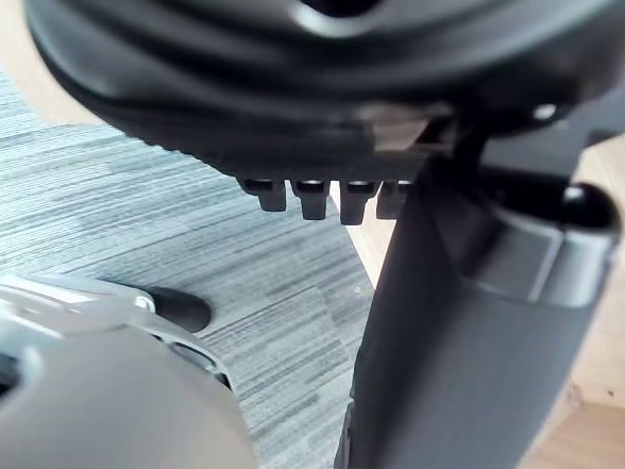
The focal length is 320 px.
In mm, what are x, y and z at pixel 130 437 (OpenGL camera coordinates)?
(-65, -73, -114)

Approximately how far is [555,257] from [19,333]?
20.8 cm

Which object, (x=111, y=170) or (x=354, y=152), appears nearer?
(x=354, y=152)

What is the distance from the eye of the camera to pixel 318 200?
0.136 m

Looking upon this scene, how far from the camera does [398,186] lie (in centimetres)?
10.1

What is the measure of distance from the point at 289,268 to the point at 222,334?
17.1cm

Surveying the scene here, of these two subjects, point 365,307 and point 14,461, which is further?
point 365,307

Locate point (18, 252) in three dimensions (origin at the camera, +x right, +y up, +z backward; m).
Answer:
(-0.445, -0.029, -0.513)

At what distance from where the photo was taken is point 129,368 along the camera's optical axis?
13.8 centimetres

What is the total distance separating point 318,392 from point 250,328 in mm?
182

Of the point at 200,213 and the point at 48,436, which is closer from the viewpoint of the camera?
the point at 48,436

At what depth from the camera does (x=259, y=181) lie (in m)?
0.103

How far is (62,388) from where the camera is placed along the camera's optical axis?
0.118m

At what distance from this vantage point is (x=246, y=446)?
167 mm

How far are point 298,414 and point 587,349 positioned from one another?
24.85 inches

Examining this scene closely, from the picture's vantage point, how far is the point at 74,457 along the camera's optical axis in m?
0.100

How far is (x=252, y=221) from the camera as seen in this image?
0.630m

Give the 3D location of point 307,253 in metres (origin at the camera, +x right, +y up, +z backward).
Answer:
(-0.010, -0.040, -0.650)

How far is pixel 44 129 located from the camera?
56.0cm

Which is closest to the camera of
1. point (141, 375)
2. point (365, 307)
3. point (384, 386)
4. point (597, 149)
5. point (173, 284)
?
point (384, 386)

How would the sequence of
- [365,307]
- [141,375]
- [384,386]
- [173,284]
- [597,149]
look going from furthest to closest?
[365,307] → [173,284] → [597,149] → [141,375] → [384,386]

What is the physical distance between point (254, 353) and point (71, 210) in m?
0.381

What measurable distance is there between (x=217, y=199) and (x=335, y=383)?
16.61 inches
